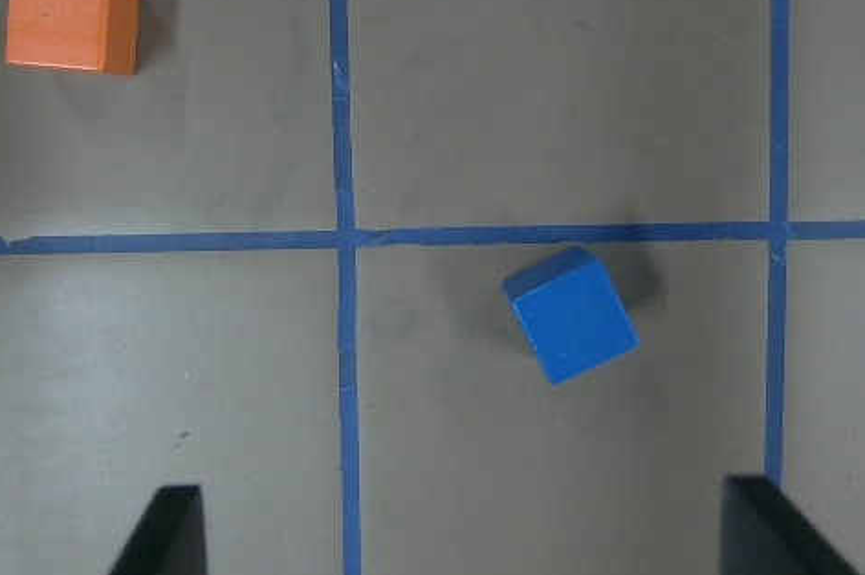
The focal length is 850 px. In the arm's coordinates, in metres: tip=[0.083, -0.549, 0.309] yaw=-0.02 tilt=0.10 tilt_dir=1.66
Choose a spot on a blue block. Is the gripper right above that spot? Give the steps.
Blue block: at (567, 303)
Going straight down, the gripper lands at: (424, 289)
Error right in the image ~ 0.070 m
Error up in the image ~ -0.002 m
Image right, in the arm's axes = (cos(yaw), sin(yaw)) = (cos(-0.02), sin(-0.02)) = (1.000, -0.020)
Image up, in the arm's axes = (-sin(yaw), cos(yaw)) = (0.020, 1.000)
Move = error right * image right + error up * image up = 0.070 * (1.000, -0.020) + (-0.002) * (0.020, 1.000) = (0.070, -0.003) m
New position = tip + move = (0.083, -0.549) + (0.070, -0.003) = (0.153, -0.552) m
Length of the move = sqrt(0.070**2 + (-0.003)**2) = 0.070 m
Lined up (within 0.02 m)? 0.070 >= 0.02, so no
